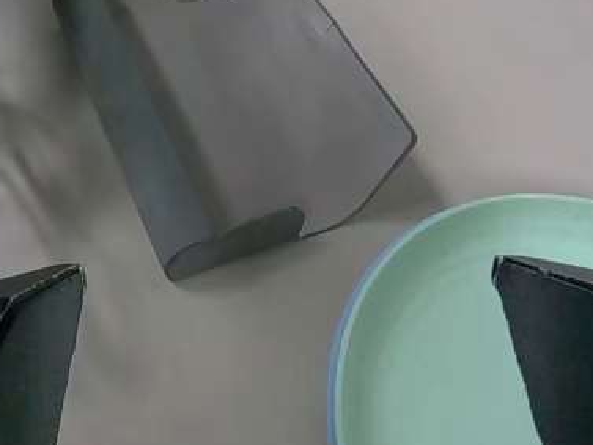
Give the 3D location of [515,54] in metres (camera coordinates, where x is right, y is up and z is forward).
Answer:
(0.108, 0.084, 0.323)

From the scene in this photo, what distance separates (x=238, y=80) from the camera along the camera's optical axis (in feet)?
0.864

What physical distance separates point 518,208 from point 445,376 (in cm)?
7.6

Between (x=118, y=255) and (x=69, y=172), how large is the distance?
0.040 meters

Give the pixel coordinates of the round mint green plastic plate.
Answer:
(478,373)

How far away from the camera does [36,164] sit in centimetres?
22.5

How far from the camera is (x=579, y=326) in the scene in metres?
0.087

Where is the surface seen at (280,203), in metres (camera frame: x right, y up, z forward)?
(-0.006, 0.007, 0.236)

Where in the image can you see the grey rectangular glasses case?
(227, 107)

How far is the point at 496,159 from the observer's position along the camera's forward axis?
0.930 ft

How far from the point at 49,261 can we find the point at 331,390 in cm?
10.4

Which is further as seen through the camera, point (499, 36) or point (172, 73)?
point (499, 36)

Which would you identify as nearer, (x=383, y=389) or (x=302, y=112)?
(x=383, y=389)

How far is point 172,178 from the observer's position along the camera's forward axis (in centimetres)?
22.5

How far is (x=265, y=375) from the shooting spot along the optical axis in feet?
0.676

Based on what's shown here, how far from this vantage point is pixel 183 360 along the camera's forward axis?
20.2 cm

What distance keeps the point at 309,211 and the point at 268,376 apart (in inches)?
2.61

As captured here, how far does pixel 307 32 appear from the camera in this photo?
25.4cm
